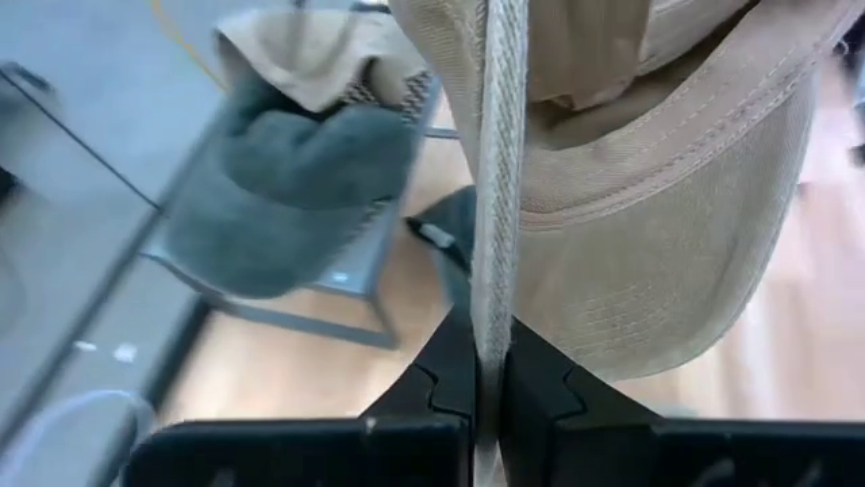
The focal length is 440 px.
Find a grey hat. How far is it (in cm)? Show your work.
Pixel: (299, 171)
Edge pixels: (241, 296), (324, 114)
Size in pixels = √((324 - 241)² + (296 - 114)²) = 200 px
Real size ≈ 15.9 cm
Distance from the camera = focal length × real size / size in pixels = 440 × 15.9 / 200 = 35.0 cm
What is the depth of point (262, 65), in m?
0.360
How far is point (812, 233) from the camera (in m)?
0.464
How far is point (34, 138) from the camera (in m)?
2.069
